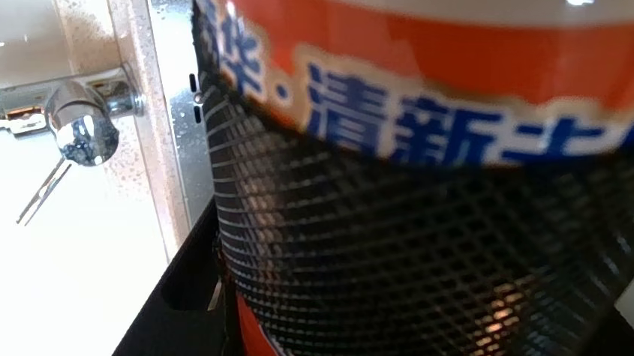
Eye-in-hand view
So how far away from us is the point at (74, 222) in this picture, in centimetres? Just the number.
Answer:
55
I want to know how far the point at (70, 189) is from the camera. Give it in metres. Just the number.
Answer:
0.53
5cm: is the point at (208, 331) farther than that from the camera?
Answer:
yes
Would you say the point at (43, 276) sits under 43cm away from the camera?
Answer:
no
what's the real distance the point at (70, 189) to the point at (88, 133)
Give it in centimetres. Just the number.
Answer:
18
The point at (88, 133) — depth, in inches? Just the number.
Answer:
15
